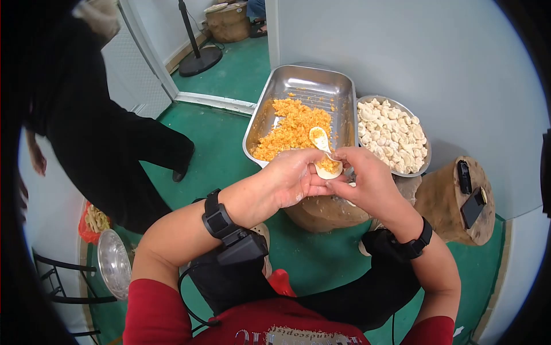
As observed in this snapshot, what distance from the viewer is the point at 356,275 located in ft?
2.16

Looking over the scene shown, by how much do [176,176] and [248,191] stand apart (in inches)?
31.32

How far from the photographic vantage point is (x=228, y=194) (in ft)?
0.68

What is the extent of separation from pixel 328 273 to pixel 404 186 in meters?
0.47

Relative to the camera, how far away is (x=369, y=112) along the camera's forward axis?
435mm

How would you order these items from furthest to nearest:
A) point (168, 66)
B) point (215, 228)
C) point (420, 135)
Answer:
1. point (168, 66)
2. point (420, 135)
3. point (215, 228)

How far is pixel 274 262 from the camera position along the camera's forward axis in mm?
687

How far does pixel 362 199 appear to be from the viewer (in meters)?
0.23

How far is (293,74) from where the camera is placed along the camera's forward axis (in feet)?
1.65

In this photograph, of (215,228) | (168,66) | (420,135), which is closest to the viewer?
(215,228)

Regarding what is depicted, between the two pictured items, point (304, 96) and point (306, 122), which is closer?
point (306, 122)

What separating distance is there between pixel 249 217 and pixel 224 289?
25.2 cm

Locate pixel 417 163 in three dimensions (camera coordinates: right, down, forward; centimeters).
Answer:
(34.3, -2.7, 37.2)

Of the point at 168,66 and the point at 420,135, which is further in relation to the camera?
the point at 168,66

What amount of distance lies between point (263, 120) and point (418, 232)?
404 mm

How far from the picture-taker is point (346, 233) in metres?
0.73

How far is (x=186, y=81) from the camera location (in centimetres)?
111.9

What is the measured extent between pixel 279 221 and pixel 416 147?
587 millimetres

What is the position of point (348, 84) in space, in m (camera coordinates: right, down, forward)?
(0.194, -0.282, 0.486)

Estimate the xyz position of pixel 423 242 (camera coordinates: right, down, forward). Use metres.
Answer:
(0.193, 0.097, 0.181)

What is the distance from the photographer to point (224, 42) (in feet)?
4.51

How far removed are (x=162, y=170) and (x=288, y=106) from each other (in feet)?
2.50

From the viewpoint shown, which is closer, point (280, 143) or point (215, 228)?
point (215, 228)
